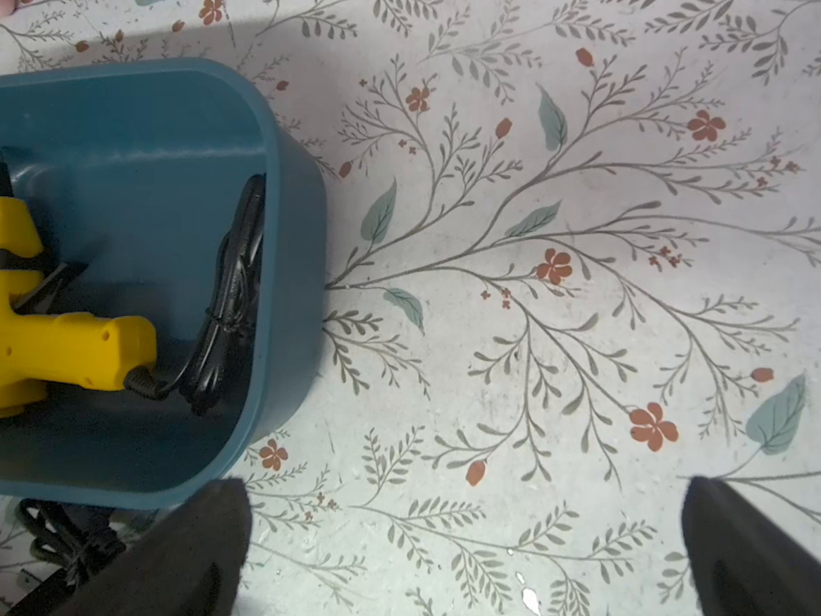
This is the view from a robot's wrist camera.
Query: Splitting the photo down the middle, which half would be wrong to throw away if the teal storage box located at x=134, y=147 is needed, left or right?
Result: Left
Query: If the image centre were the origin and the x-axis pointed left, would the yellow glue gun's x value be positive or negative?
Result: Positive
